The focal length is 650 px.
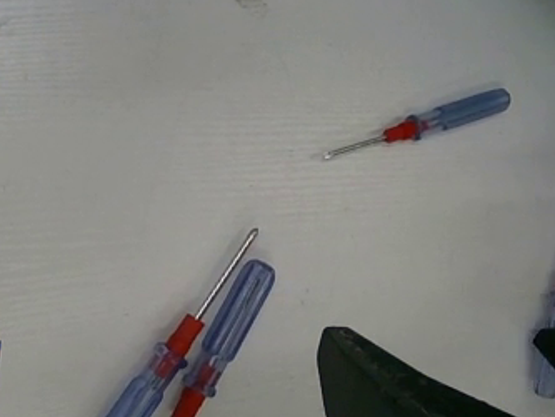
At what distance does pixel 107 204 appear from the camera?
343 mm

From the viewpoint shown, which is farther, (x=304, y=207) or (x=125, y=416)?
(x=304, y=207)

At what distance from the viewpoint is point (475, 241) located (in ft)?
1.417

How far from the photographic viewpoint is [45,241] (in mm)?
331

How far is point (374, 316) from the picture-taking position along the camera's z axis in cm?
40.7

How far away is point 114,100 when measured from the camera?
0.343 meters

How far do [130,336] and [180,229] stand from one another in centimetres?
6.5

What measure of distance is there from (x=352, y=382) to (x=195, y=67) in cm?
26.5

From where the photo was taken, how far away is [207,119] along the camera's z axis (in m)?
0.363

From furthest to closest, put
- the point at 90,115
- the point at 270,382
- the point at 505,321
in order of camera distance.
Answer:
1. the point at 505,321
2. the point at 270,382
3. the point at 90,115

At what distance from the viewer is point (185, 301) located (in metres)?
0.361

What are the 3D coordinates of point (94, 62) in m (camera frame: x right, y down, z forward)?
(-0.096, -0.077, 0.339)

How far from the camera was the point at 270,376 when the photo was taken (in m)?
0.382

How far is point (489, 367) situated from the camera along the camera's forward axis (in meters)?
0.440

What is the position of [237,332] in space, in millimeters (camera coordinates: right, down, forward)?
(-23, 70, 363)

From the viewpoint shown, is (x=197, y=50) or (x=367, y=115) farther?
(x=367, y=115)

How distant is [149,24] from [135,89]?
0.115ft

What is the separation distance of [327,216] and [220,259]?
7.0 centimetres

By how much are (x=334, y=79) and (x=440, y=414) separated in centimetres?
31.6

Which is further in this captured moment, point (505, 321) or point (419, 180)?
point (505, 321)

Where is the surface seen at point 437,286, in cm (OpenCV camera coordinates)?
(9.9, 4.9, 42.3)

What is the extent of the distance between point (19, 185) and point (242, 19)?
15.2 centimetres

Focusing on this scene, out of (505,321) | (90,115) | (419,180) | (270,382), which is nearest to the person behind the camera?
(90,115)
